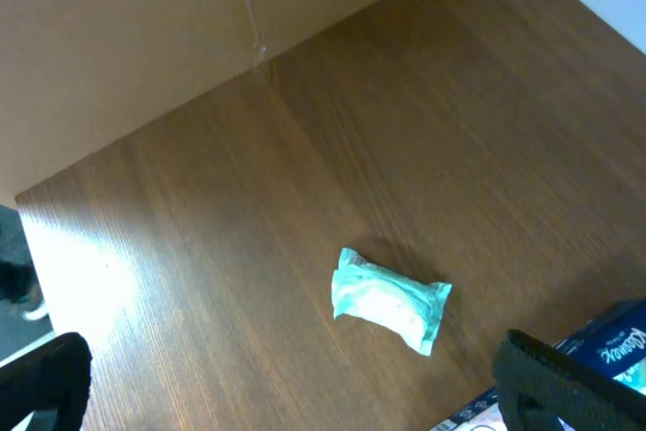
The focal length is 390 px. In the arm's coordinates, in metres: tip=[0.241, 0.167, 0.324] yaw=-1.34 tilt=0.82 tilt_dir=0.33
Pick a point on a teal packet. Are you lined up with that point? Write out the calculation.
Teal packet: at (376, 295)
Spot straight below the gripper: (336, 360)
Gap right in the picture ≈ 0.041 m
Gap up in the picture ≈ 0.062 m
Picture right, in the arm's axes = (cos(yaw), sin(yaw)) = (cos(-1.34), sin(-1.34)) = (0.229, -0.973)
Picture up, in the arm's axes = (-sin(yaw), cos(yaw)) = (0.973, 0.229)
Move = gap right · picture right + gap up · picture up = 0.041 · (0.229, -0.973) + 0.062 · (0.973, 0.229) = (0.070, -0.026) m
Goal = tip + move = (0.241, 0.167) + (0.070, -0.026) = (0.311, 0.141) m
Length of the move = √(0.070² + (-0.026)²) = 0.075 m
Lined up (within 0.02 m)? 0.075 ≥ 0.02, so no
